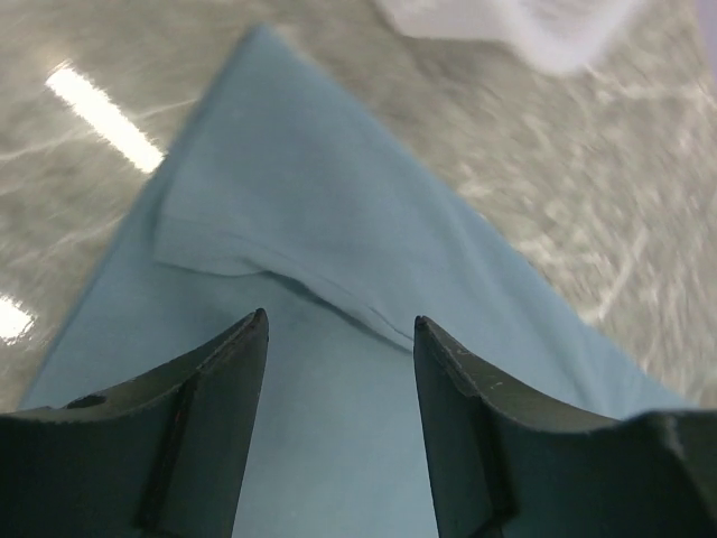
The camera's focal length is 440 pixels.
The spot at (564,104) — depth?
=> 32.6 centimetres.
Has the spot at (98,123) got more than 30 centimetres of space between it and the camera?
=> No.
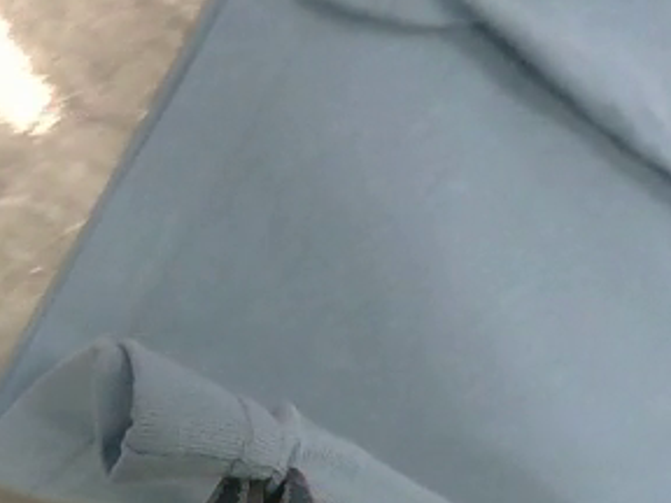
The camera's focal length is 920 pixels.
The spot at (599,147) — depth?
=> 29.9 centimetres.
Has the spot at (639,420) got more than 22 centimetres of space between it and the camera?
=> Yes.
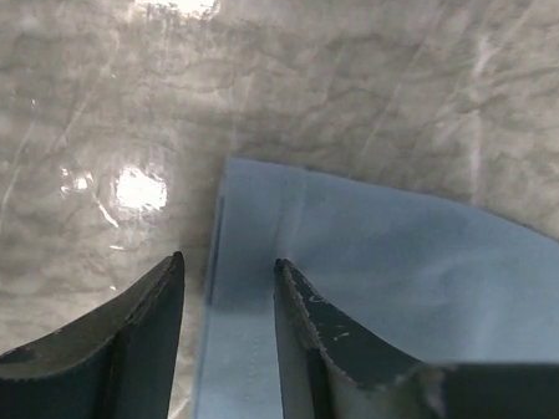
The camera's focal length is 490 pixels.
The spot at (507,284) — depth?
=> 16.0 centimetres.
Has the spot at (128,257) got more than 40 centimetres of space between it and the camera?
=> No.
